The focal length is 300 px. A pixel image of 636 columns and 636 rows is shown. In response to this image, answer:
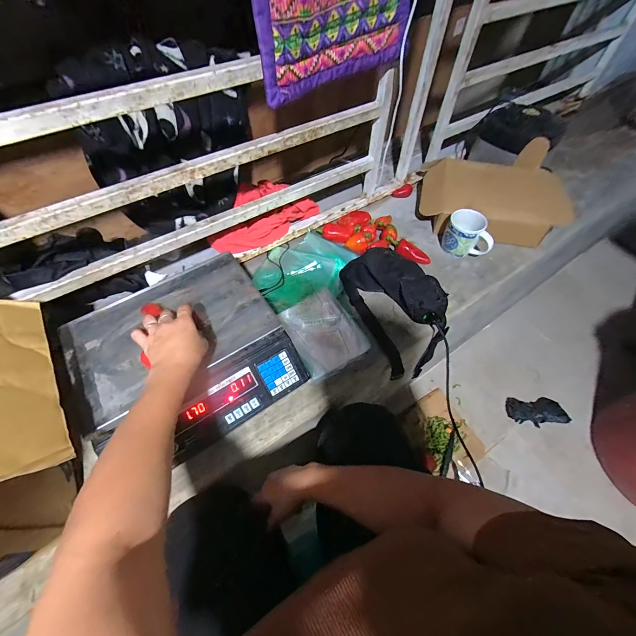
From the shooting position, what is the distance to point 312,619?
0.213 m

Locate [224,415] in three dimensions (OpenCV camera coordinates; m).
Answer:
(-0.158, 0.165, 0.502)

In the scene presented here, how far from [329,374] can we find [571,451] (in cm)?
84.7

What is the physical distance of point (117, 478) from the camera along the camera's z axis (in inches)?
9.89

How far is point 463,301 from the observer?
0.680 meters

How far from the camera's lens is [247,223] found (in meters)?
0.704

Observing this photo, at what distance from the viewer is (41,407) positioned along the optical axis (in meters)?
0.377

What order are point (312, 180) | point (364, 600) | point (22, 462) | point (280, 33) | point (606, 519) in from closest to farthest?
point (364, 600) < point (22, 462) < point (280, 33) < point (312, 180) < point (606, 519)

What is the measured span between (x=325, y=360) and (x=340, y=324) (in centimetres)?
8.8

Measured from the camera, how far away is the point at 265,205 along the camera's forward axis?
0.660 m

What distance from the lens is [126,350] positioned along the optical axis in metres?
0.490

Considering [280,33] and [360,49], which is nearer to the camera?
[280,33]

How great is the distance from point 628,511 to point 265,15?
1.385m

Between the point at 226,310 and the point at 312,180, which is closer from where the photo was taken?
the point at 226,310

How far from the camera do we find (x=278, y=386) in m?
0.537

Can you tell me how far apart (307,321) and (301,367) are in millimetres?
99

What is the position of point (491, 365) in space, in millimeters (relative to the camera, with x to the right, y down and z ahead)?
(595, 163, 1016)

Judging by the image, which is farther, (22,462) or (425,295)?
(425,295)

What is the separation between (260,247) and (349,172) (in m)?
0.283

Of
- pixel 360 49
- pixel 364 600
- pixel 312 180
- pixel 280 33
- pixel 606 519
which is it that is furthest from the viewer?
pixel 606 519

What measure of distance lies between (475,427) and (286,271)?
769 mm

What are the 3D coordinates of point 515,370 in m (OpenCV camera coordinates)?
(0.679, 0.180, 1.021)

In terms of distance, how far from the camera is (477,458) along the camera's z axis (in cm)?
89.9
